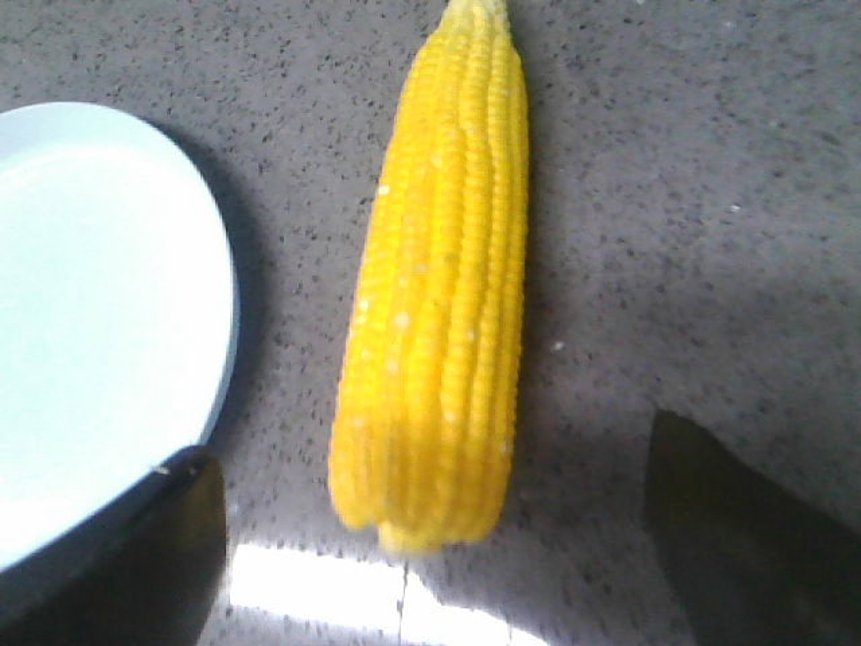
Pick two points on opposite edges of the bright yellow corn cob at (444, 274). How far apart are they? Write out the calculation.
True span ≈ 4.7 cm
Edge pixels: (362, 265), (521, 283)
Span in pixels = √((521 - 362)² + (283 - 265)²) = 160 px
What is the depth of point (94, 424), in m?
0.241
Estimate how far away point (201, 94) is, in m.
0.277
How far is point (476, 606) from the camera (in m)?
0.200
